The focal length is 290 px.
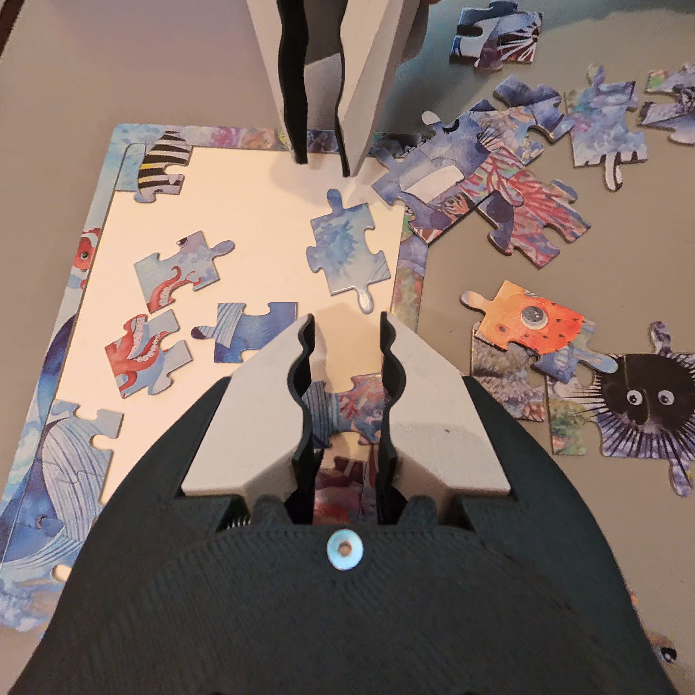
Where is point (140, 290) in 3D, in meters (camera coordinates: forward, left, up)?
(0.177, 0.125, 0.035)

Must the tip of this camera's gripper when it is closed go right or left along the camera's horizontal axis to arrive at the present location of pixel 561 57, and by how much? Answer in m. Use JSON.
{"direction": "right", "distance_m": 0.121}

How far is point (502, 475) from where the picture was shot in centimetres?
6.5

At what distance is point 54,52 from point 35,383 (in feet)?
0.81

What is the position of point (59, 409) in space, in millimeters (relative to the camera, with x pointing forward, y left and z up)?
(171, 169, -37)

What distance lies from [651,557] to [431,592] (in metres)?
0.15

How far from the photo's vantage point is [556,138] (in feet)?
0.52

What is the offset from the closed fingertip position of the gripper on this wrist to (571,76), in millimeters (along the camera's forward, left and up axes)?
(11, -125, 136)

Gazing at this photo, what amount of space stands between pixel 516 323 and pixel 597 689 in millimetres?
133

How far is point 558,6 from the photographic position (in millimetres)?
170

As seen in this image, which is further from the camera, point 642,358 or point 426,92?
point 426,92

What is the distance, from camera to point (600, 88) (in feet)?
0.52

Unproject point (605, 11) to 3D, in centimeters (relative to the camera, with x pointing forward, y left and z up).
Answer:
(16.6, -14.6, 19.1)

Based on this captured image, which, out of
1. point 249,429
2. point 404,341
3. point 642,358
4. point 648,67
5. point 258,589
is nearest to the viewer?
point 258,589

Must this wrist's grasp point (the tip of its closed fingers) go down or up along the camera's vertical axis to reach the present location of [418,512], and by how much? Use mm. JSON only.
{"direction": "down", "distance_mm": 48}

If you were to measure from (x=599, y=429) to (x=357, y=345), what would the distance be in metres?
0.12

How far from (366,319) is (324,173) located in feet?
0.30

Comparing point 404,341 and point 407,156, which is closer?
point 404,341

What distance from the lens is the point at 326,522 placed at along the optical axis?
14.3cm

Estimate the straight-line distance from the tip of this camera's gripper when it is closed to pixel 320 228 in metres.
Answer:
0.06

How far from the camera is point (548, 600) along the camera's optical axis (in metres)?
0.04

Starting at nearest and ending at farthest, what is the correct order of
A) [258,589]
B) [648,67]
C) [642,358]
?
[258,589]
[642,358]
[648,67]

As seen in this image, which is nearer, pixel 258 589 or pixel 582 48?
pixel 258 589

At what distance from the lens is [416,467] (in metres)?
0.07

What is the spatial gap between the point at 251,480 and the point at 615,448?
159mm

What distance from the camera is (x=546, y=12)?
0.558 ft

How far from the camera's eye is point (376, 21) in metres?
0.10
